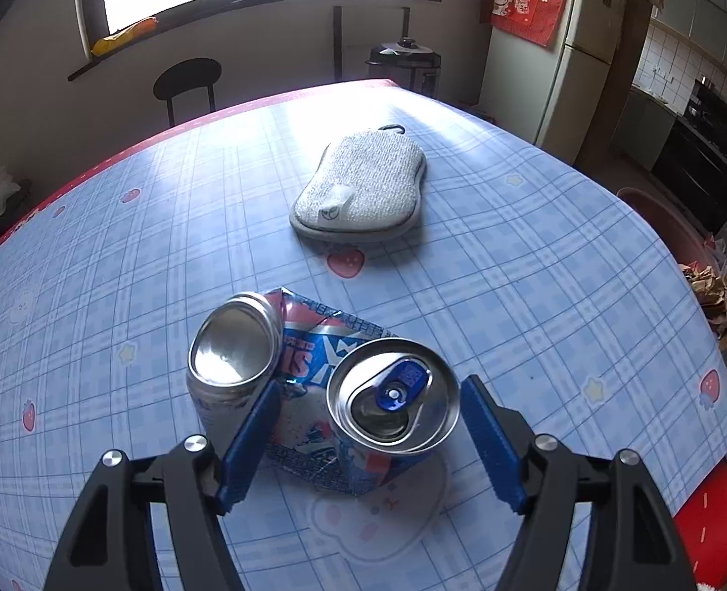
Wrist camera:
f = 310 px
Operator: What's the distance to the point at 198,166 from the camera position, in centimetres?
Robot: about 28cm
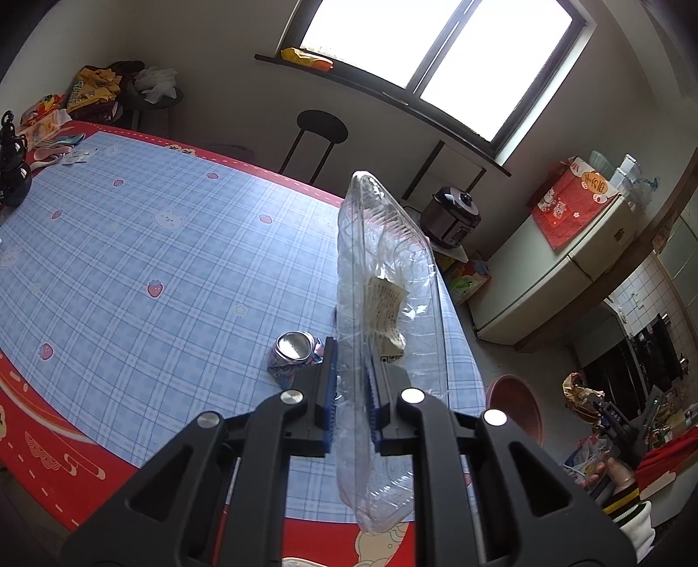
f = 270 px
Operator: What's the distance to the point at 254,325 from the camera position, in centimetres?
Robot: about 35cm
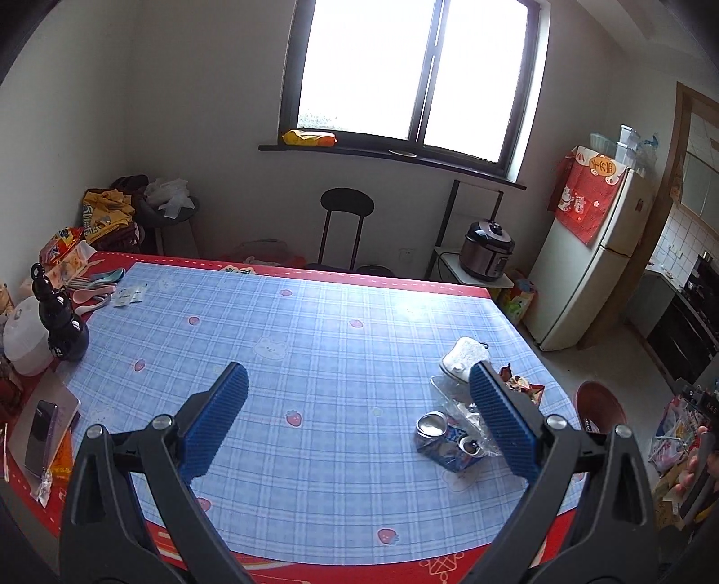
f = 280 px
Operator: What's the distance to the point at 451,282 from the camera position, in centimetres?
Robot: about 150cm
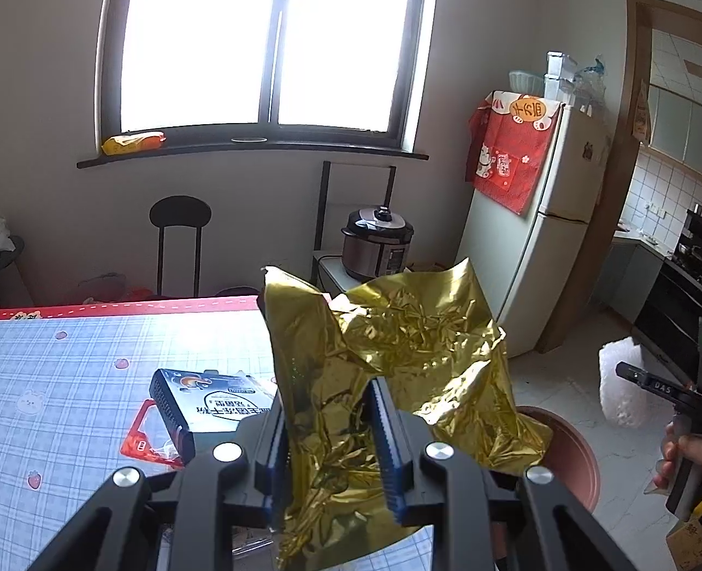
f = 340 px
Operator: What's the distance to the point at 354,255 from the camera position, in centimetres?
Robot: about 136cm
